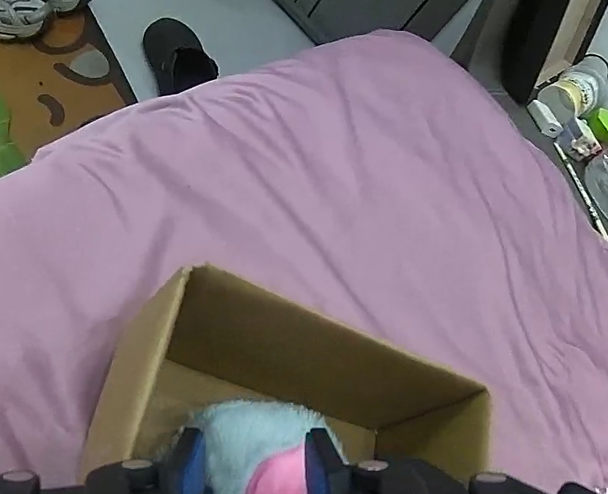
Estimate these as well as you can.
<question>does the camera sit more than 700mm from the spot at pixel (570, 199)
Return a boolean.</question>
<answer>False</answer>
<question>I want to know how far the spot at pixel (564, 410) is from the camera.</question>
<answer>400mm.</answer>
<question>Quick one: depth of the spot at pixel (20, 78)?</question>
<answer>854mm.</answer>
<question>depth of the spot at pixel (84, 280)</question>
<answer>273mm.</answer>
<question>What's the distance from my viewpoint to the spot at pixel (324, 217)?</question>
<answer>374mm.</answer>
